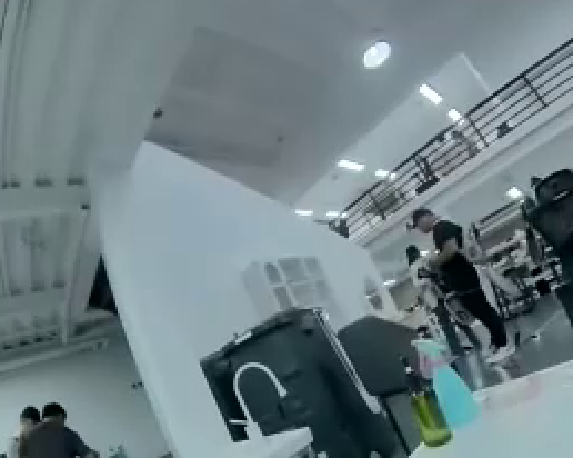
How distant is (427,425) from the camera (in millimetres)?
521

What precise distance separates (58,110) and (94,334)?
345.6cm

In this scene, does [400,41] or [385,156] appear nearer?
[400,41]

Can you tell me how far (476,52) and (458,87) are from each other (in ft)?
2.756

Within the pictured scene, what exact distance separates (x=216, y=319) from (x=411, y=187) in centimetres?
572.3

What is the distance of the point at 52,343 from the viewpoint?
3910mm

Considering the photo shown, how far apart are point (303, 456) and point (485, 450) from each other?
857 mm

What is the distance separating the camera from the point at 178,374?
167.4 cm

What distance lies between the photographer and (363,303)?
427.9 cm

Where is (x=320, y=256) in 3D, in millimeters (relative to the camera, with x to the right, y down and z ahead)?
(447, 354, 4374)

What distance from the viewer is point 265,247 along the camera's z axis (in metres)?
3.809

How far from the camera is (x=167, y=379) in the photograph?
1642 millimetres

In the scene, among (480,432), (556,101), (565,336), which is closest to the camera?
(480,432)

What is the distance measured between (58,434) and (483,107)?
8015 mm

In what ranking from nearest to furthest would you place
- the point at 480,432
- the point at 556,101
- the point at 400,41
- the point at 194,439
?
the point at 480,432
the point at 194,439
the point at 556,101
the point at 400,41

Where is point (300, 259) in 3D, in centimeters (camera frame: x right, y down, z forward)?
(16.4, 34.0, 387.6)

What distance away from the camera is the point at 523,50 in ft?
17.185

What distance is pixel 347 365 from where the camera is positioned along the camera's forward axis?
178.8 centimetres

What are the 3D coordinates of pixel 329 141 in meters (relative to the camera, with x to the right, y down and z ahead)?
(0.963, -2.021, 7.783)

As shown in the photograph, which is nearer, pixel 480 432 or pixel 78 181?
pixel 480 432

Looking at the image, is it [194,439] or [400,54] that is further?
[400,54]

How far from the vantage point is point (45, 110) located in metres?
1.780

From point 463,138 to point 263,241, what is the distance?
466.4cm
